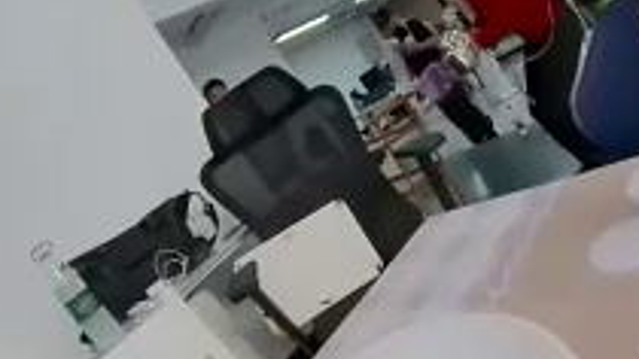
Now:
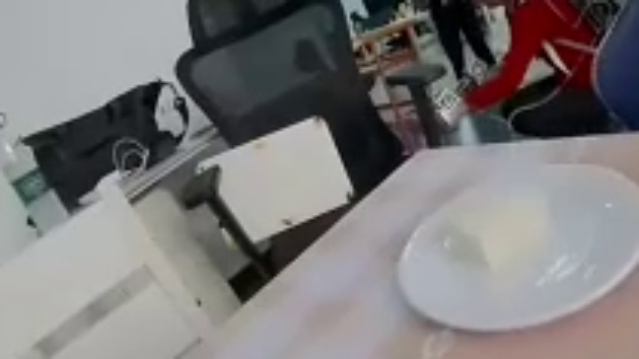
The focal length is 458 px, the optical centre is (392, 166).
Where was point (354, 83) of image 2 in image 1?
[365, 162]
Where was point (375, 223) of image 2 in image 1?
[397, 286]
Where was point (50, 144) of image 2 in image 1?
[94, 264]
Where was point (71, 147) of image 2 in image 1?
[114, 264]
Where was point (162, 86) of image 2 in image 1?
[190, 196]
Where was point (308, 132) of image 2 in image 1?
[331, 215]
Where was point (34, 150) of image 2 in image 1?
[80, 272]
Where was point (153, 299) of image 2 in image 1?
out of view
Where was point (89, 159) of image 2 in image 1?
[133, 273]
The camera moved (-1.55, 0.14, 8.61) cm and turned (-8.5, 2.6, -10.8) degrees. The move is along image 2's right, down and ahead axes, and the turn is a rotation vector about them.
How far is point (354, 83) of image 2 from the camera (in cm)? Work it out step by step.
Match in image 1: (365, 162)
Lens distortion: small
Corrected for the turn = (365, 162) rotated by (8.5, -2.6, 10.8) degrees = (351, 87)
Disparity in y = 87 - 83 = 4 px, too small to triangulate
Estimated depth ≈ 128.4 cm
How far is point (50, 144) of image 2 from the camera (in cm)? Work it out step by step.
Match in image 1: (94, 264)
Lens distortion: too large to triangulate
Estimated depth ≈ 108.7 cm
